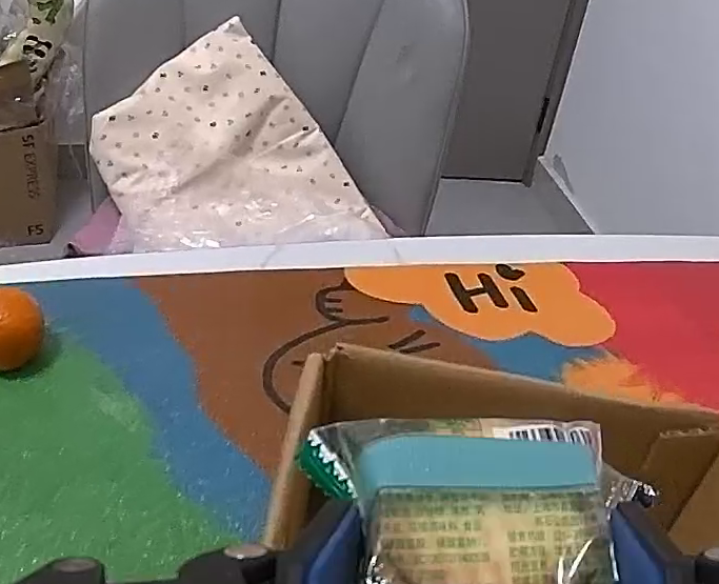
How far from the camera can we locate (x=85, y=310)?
428 mm

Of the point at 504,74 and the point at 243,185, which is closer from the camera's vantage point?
the point at 243,185

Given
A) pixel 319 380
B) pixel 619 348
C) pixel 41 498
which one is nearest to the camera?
pixel 319 380

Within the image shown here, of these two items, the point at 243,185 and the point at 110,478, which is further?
the point at 243,185

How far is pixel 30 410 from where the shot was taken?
365mm

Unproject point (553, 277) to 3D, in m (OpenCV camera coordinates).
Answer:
(0.129, -0.010, 0.516)

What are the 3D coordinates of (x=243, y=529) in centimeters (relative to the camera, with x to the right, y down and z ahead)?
(-5.2, 10.1, 32.5)

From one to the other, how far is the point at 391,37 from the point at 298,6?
12.9 centimetres

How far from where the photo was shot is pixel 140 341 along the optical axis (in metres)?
0.41

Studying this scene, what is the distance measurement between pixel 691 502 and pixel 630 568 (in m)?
0.18

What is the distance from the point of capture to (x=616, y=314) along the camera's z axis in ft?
1.61

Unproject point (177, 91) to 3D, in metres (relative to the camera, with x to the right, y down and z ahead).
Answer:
(-0.222, -0.239, 0.903)

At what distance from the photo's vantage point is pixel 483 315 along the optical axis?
1.540 ft

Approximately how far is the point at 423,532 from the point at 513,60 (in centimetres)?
203.1

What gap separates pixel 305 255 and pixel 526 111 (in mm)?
1757

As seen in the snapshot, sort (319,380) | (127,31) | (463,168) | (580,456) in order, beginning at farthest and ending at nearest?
(463,168), (127,31), (319,380), (580,456)

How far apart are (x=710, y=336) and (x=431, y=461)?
0.40 meters

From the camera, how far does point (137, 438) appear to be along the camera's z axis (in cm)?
35.9

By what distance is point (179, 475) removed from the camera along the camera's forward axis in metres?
0.34

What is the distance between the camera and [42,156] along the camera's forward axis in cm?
157.9

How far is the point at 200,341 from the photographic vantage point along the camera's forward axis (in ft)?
1.38

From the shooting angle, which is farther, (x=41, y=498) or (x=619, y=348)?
(x=619, y=348)

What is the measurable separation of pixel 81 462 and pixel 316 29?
29.62 inches
